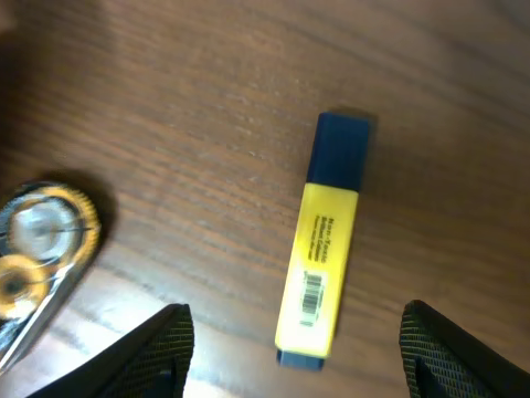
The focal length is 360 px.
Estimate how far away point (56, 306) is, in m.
0.169
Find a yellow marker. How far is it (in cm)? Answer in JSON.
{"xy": [330, 198], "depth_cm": 16.0}
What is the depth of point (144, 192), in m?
0.175
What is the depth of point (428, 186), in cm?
17.8
